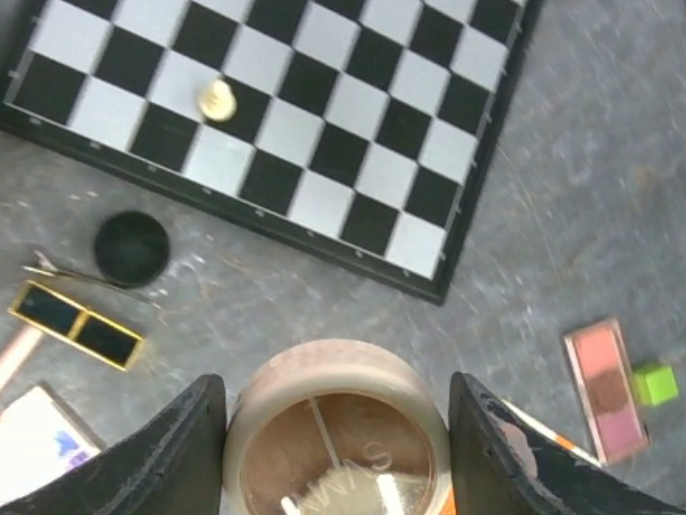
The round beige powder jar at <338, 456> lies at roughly fourteen centimetres from the camera.
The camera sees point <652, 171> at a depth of fifty-five centimetres.
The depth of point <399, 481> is fourteen centimetres.
